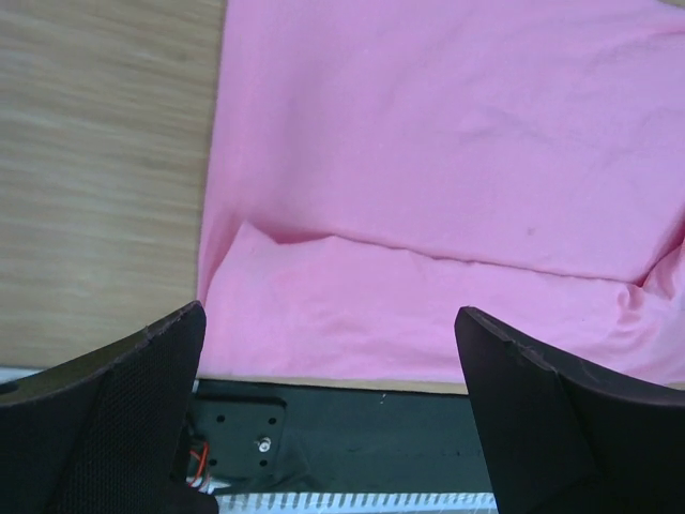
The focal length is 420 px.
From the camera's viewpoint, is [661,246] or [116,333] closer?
[116,333]

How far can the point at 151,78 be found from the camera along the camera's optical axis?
0.843ft

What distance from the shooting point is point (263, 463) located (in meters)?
0.347

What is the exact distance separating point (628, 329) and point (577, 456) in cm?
42.1

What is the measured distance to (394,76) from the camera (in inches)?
11.54

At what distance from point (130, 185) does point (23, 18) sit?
0.338ft

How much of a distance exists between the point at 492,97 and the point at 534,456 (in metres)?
0.287

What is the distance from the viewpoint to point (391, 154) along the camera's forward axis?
0.308 metres

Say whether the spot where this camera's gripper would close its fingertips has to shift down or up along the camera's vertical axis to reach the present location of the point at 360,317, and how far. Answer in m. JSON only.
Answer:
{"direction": "down", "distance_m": 0.029}

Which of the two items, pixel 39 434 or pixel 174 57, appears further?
pixel 174 57

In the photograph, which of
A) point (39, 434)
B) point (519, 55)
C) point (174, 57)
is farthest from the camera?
point (519, 55)

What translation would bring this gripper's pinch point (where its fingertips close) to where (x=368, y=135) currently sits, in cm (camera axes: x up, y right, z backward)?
(10.7, 2.1, -15.1)

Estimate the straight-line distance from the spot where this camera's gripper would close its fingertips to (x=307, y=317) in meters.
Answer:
0.182

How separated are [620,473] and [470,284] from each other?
0.297 m

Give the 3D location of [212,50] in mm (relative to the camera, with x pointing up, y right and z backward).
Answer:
(130, -82, -261)

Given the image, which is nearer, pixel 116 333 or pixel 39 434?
pixel 39 434

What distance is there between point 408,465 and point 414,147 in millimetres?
286

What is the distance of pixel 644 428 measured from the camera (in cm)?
5.9

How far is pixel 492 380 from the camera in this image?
11.5cm

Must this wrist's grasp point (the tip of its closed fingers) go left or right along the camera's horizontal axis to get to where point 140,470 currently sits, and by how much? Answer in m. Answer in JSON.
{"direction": "left", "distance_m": 0.044}

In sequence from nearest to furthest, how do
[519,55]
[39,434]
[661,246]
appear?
1. [39,434]
2. [519,55]
3. [661,246]

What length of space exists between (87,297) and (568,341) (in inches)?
16.19

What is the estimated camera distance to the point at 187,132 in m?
0.270

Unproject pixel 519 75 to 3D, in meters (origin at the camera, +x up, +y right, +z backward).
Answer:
(0.139, 0.133, -0.315)

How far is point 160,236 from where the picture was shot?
284 millimetres

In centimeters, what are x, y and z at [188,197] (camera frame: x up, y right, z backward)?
(4.1, -10.4, -28.1)

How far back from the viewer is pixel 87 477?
0.251 feet
